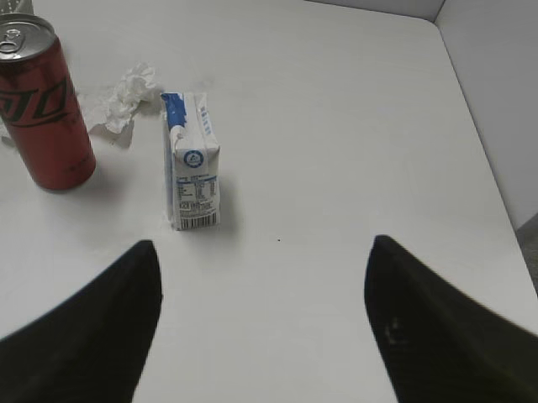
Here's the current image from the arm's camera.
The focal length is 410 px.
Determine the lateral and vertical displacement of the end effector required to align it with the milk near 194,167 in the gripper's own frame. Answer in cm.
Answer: 4.9 cm to the left / 3.7 cm down.
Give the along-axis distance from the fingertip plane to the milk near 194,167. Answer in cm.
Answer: About 17.7 cm.
